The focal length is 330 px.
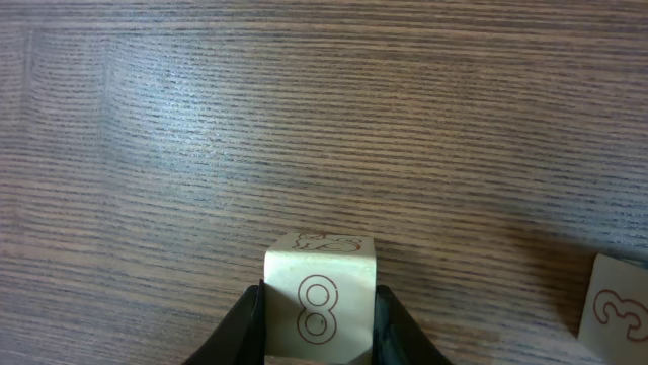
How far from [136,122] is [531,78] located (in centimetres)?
14.3

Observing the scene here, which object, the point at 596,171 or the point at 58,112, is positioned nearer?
the point at 596,171

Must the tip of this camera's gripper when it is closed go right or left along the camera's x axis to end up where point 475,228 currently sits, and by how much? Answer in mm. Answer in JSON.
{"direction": "right", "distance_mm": 53}

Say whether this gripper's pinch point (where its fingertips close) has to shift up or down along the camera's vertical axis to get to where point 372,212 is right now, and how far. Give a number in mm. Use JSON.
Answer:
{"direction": "up", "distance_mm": 24}

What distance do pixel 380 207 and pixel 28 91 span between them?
0.147 m

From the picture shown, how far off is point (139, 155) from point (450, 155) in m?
0.115

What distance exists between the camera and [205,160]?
0.123 metres

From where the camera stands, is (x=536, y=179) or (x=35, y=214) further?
(x=35, y=214)

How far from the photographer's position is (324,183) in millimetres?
117

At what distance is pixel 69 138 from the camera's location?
0.426 feet

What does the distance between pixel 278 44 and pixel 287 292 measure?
0.085 m

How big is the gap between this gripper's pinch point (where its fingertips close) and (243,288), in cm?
3.9

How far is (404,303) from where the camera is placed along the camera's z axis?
0.114 m

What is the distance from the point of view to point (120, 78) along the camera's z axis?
127mm

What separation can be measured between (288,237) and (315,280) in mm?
25

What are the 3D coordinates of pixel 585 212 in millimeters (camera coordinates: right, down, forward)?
(87, 10, 106)

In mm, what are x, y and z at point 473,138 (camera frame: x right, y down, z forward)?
(52, -15, 111)

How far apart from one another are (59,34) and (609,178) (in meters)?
0.208

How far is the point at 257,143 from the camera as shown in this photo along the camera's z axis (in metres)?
0.120

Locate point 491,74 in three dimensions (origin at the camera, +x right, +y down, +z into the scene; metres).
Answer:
(0.057, -0.036, 0.109)

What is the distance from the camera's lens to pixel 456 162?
0.111 m

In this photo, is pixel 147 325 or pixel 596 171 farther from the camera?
pixel 147 325

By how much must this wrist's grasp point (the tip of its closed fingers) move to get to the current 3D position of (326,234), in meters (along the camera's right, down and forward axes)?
(0.002, -0.016, 0.021)

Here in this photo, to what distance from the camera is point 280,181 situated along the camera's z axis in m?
0.119

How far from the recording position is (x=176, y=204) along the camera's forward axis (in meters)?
0.124
